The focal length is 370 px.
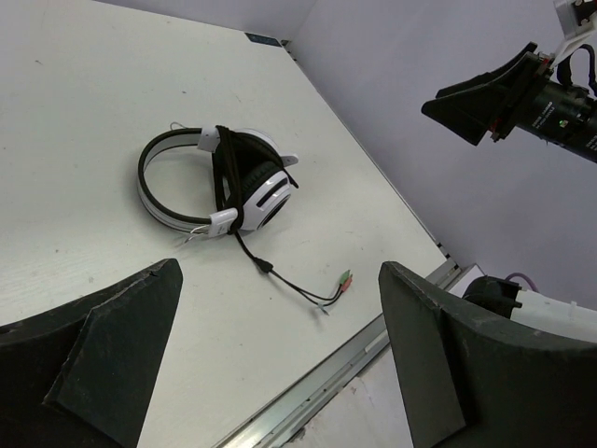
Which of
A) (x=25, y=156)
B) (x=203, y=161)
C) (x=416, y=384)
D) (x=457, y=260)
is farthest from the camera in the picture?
(x=457, y=260)

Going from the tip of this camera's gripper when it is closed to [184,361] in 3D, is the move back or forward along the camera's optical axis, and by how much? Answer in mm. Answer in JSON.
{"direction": "forward", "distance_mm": 230}

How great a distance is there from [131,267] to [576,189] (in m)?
0.763

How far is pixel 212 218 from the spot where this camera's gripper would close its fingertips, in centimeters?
30.4

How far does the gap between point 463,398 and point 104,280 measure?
38.2cm

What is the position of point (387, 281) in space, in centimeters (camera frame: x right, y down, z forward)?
(3.6, 2.0, 13.8)

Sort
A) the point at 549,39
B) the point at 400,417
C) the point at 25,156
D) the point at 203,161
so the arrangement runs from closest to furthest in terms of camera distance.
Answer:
the point at 25,156 < the point at 400,417 < the point at 203,161 < the point at 549,39

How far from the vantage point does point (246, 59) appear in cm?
80.1

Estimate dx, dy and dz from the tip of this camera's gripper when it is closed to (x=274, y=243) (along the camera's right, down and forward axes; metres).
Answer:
(-0.019, 0.006, 0.391)

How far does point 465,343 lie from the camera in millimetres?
76

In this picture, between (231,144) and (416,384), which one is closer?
(416,384)

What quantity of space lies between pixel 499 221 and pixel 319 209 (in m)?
0.411

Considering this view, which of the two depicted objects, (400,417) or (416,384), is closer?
(416,384)

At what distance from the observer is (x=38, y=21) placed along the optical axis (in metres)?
0.531

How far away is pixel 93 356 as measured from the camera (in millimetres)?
89

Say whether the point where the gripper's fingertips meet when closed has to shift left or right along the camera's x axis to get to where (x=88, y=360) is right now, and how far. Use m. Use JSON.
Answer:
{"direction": "left", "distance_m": 0.043}

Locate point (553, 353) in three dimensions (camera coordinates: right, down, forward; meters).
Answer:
(0.037, 0.018, 0.051)

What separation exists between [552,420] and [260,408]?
385 millimetres

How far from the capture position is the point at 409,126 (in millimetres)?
846

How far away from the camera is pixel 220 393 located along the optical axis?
38.1cm

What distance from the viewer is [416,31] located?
787 millimetres

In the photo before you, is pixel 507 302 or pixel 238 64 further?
pixel 238 64

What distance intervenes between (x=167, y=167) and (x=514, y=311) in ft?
1.681

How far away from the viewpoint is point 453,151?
2.609 ft

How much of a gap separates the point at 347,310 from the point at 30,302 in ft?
1.279

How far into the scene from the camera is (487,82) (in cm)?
39.6

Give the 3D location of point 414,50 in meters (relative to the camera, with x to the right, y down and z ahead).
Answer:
(0.271, -0.388, 0.799)
